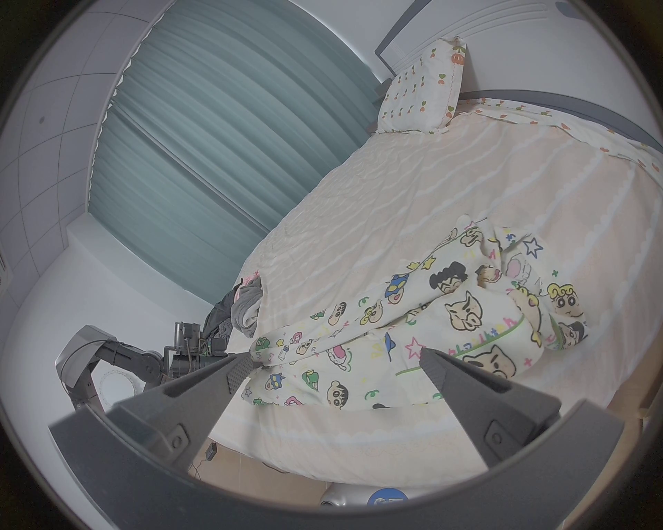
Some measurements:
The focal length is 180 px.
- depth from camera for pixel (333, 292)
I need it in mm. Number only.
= 398
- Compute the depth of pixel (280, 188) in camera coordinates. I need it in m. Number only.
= 1.518
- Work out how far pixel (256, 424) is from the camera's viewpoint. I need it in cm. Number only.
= 30.7
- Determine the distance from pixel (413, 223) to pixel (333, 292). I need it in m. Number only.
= 0.224
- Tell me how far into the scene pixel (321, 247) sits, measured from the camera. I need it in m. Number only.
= 0.578
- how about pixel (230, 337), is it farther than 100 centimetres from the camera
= no
